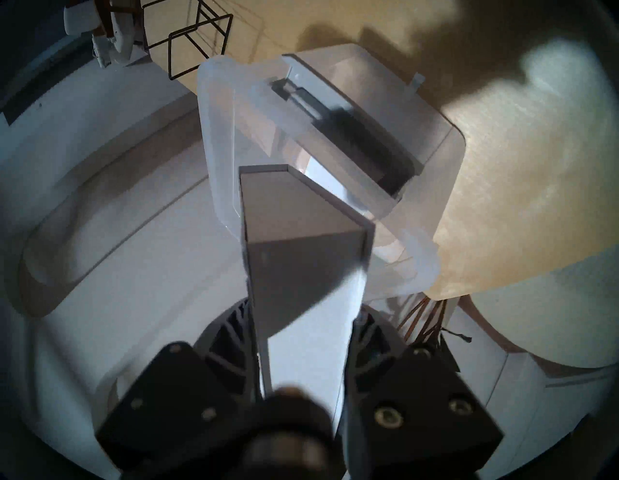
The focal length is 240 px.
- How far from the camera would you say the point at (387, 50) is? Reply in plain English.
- 278 millimetres from the camera.
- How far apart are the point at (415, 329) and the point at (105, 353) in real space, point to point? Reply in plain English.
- Roughly 1674 millimetres in a straight line.
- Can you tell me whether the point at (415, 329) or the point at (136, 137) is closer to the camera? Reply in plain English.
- I'd say the point at (415, 329).
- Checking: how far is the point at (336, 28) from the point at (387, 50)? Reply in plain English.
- 85 millimetres or so.
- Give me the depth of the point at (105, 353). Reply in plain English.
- Depth: 1017 millimetres.
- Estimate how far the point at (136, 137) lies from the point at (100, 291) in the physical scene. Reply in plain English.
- Best guess: 1218 millimetres.
